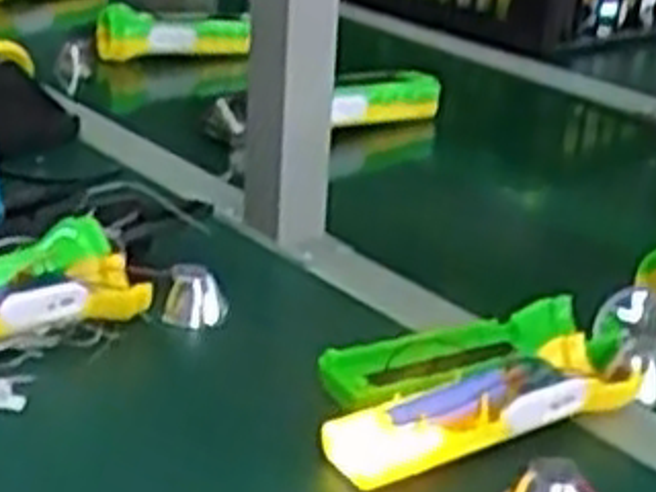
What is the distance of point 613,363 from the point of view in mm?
714

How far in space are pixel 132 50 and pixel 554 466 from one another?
0.786 m

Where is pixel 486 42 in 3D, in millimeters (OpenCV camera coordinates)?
(171, -221, 1445)

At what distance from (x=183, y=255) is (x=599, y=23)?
2.748 feet

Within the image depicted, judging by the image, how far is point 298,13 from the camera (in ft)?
2.619

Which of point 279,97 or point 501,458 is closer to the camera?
point 501,458

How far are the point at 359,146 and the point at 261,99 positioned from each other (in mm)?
328

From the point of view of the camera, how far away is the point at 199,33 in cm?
133.2

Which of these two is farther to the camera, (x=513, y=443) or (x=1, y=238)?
(x=1, y=238)

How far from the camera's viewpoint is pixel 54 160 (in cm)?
96.7

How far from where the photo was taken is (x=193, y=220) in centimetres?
79.6

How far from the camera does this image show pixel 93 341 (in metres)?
0.721

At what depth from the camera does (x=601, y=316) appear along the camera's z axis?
749 mm

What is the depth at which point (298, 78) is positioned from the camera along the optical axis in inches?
32.86

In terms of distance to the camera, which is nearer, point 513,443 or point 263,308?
point 513,443

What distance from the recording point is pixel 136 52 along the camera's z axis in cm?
127.5

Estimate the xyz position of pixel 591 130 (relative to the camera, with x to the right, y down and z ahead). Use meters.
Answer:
(0.276, -0.122, 1.410)

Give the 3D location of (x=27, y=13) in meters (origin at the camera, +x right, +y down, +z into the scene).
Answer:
(-0.338, -0.262, 1.458)

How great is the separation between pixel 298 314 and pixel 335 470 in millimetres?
184

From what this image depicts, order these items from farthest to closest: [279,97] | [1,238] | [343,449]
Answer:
[279,97] → [1,238] → [343,449]

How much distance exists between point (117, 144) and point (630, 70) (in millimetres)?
699

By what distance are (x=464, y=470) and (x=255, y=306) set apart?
0.676ft

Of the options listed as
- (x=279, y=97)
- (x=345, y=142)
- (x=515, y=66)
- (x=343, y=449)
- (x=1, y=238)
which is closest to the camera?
(x=343, y=449)
